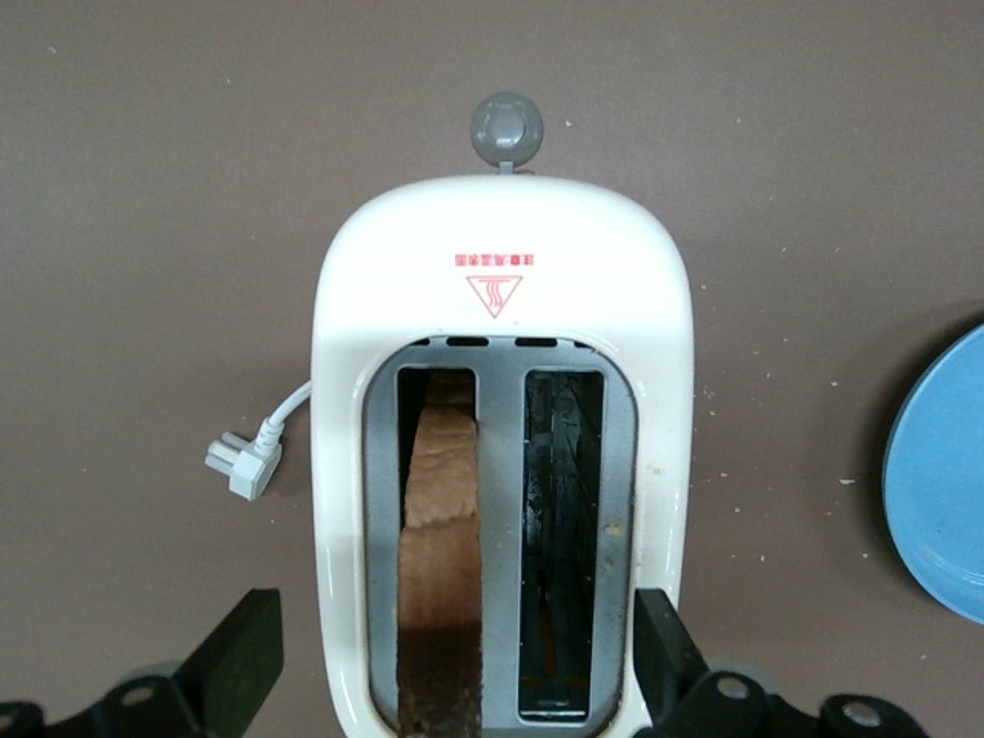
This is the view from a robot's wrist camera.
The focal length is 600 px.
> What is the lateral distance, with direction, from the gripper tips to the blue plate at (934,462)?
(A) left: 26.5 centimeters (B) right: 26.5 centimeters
(B)
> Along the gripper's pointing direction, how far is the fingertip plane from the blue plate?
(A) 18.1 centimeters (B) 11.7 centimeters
(A)
